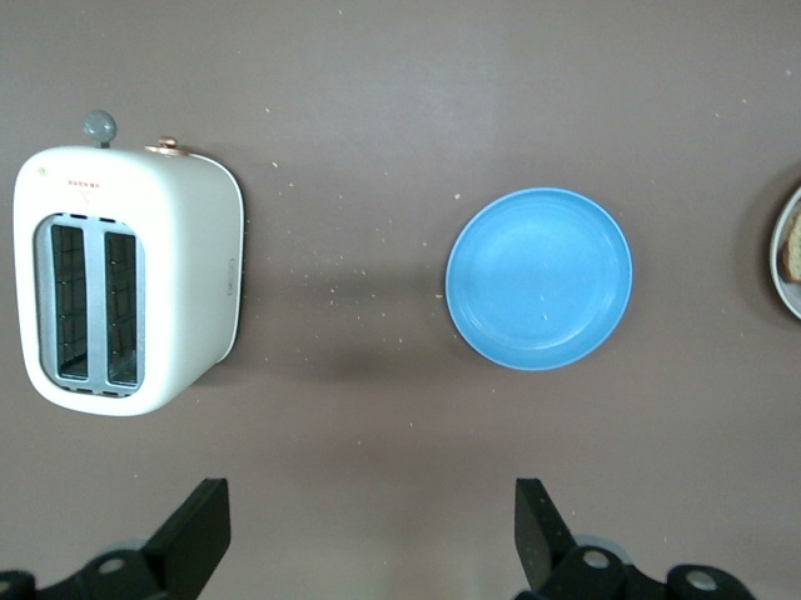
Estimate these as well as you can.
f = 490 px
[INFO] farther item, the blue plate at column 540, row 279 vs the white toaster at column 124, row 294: the blue plate
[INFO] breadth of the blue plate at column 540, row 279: 20.0 cm
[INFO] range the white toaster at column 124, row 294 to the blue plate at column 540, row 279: 40.7 cm
